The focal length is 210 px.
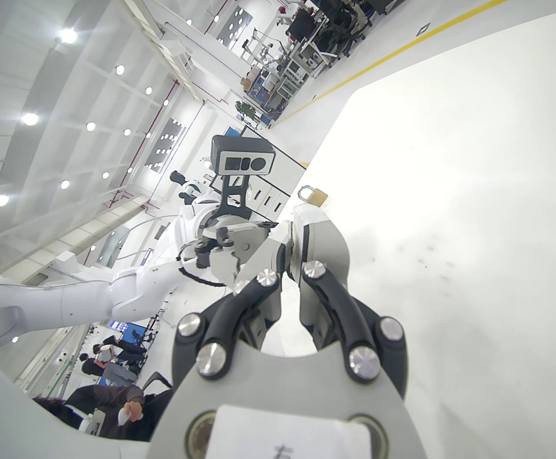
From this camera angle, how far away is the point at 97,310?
423 mm

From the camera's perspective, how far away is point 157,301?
1.526 ft

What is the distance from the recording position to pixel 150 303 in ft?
1.489

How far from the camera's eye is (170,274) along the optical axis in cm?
46.5

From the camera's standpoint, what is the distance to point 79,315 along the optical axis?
412 millimetres

